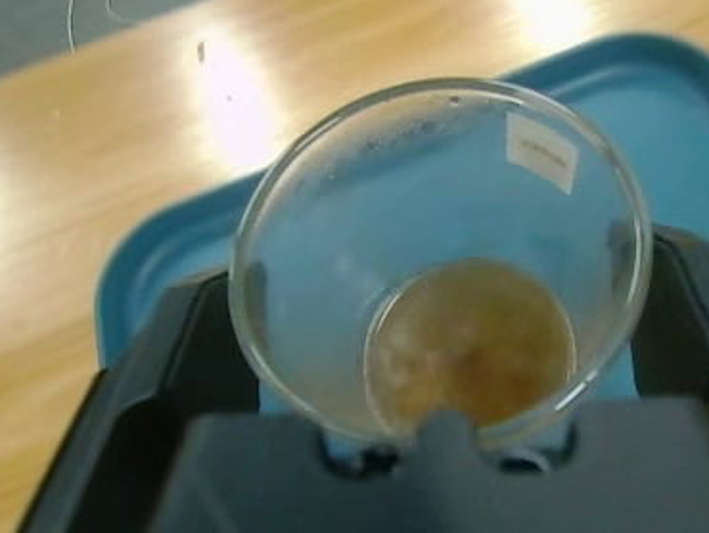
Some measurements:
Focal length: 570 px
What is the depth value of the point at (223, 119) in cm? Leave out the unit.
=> 25.8
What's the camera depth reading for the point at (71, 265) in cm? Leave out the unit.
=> 24.7
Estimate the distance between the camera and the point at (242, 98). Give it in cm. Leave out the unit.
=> 26.1
